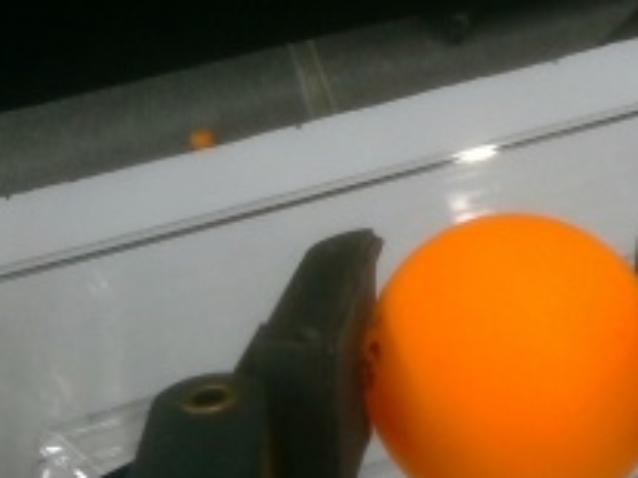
Pixel x=149, y=53 is more remote from the camera than pixel x=174, y=331 by 1052 millimeters.
Comparing pixel x=78, y=208 with pixel x=121, y=242, the object at greater depth is pixel x=78, y=208.
The distance from the camera to pixel x=10, y=316 is 192 millimeters.
Taking depth into account, pixel x=174, y=331 and pixel x=81, y=164 are 1168 millimeters apart.
